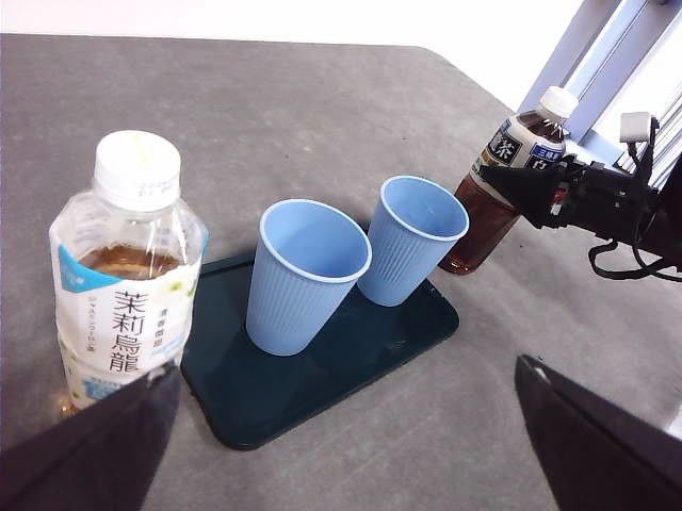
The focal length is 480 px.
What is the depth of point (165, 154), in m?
0.194
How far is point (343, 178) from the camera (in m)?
0.621
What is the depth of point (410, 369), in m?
0.437
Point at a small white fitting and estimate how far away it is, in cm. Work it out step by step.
Location: (636, 128)
Edges: (635, 112), (635, 142)
Apparent span = 142 − 112 = 30 px
True span ≈ 2.6 cm
Depth = focal length × true span ÷ apparent span = 480 × 2.6 ÷ 30 = 41.6 cm
